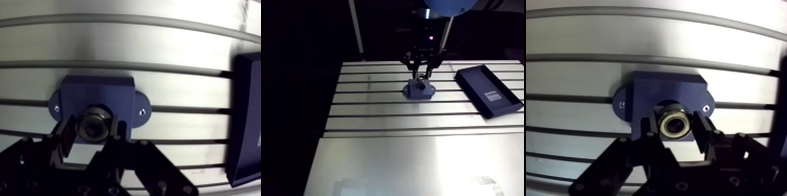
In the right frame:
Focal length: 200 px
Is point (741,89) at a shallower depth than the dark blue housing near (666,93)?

no

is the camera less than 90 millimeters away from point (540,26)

no

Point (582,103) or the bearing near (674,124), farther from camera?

point (582,103)

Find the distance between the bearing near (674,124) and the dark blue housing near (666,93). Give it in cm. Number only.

3.4

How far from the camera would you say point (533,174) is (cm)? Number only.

27.3

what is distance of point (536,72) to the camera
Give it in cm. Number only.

19.7

